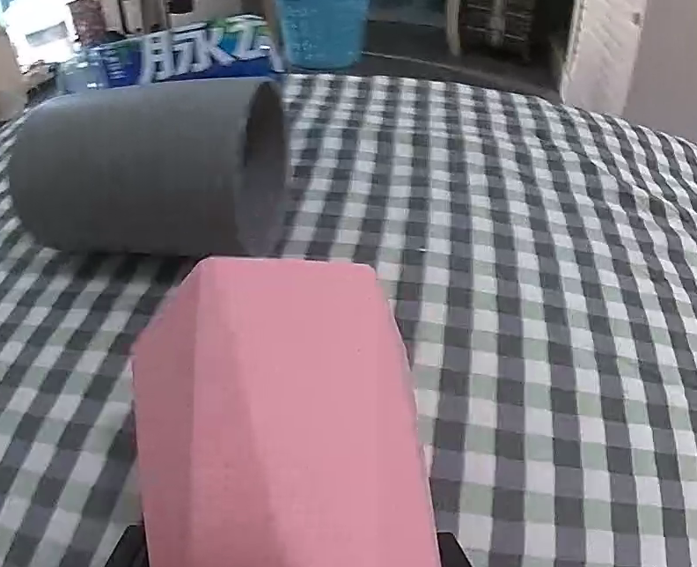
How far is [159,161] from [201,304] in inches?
3.66

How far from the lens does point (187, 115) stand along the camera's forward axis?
17.2 cm

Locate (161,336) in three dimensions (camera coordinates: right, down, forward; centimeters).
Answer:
(-3.8, 1.0, 10.5)

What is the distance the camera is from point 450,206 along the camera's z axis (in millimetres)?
249

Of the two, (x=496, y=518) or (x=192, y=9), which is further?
(x=192, y=9)

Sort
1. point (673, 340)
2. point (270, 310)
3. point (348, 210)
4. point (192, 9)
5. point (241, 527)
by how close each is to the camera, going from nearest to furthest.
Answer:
point (241, 527), point (270, 310), point (673, 340), point (348, 210), point (192, 9)

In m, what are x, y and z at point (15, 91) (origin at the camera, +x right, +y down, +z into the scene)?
(-0.954, -0.635, 1.342)

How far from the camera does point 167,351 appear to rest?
10.1cm

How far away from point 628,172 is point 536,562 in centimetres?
24.9

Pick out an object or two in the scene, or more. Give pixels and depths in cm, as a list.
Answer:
- pink cup (283, 513): 7.8 cm
- checked table (600, 337): 18.9 cm

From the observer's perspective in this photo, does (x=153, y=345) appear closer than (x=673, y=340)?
Yes

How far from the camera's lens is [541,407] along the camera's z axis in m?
0.164

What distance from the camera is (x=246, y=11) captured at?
2297 millimetres

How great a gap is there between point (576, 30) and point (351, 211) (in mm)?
1838

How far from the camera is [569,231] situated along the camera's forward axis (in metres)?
0.240

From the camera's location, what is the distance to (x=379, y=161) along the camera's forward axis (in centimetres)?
27.8

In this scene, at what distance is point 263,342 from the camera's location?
0.315ft

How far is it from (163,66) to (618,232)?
0.767 feet
